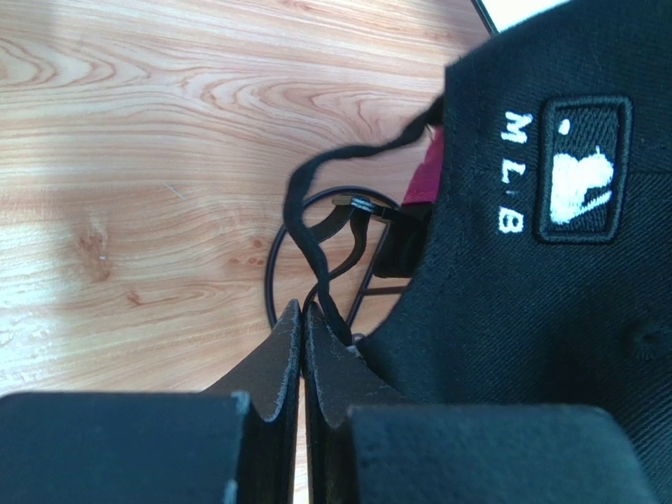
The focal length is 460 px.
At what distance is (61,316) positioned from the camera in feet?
0.694

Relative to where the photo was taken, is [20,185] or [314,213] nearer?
[20,185]

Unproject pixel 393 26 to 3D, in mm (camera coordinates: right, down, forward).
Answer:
(45, -180, 365)

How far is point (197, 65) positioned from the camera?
0.880ft

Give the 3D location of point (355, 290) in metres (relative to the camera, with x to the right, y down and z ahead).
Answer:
(0.013, 0.026, 0.312)

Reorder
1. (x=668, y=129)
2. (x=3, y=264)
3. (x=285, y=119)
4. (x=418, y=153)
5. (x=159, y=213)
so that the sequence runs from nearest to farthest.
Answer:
(x=668, y=129) < (x=3, y=264) < (x=159, y=213) < (x=285, y=119) < (x=418, y=153)

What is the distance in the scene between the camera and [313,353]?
0.326 ft

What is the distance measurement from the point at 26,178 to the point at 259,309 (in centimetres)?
13.9

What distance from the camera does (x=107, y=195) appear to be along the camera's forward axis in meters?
0.231

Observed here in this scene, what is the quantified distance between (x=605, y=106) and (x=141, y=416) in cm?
12.4

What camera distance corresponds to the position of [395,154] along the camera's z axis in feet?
1.144

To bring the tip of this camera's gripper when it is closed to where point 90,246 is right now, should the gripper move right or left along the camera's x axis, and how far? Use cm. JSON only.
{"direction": "left", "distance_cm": 11.4}

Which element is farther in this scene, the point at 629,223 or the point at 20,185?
the point at 20,185

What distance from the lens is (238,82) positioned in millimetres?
282

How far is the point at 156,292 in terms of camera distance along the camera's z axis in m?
0.238

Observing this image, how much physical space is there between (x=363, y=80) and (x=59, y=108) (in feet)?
0.678

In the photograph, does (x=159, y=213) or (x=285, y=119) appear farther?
(x=285, y=119)

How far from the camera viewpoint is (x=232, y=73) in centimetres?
28.1

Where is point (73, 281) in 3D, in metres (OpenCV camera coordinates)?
(-0.131, 0.015, 0.217)

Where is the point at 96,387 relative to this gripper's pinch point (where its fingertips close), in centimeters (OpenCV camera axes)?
(-10.8, 4.7, 6.8)

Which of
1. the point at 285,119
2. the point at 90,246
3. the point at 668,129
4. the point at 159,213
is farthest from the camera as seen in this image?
the point at 285,119

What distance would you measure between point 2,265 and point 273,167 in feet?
0.515

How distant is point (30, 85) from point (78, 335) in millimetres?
128

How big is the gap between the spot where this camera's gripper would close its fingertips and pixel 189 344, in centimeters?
12.3

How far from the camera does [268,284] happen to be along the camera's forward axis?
0.899ft

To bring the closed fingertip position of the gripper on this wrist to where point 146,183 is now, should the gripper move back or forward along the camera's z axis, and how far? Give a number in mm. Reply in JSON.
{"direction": "forward", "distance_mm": 94}
